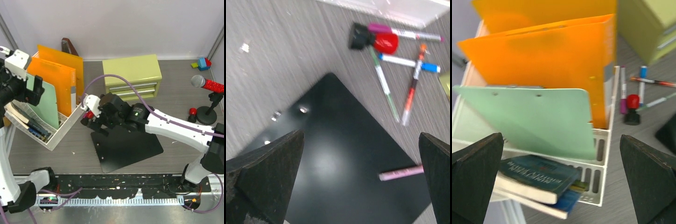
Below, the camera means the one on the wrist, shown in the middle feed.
Query: Are my fingertips within 30 centimetres of the red stamp seen at column 383, row 42?
Result: Yes
Query: how much to nudge the hand left or right for the black board seen at column 342, row 159
A rough figure will do. Spell it out.
Result: Left: three centimetres
Query: Question for the scene: gripper goes 15 centimetres ahead in its facing direction — is the pink marker seen at column 400, row 173 still beyond it?
Result: No
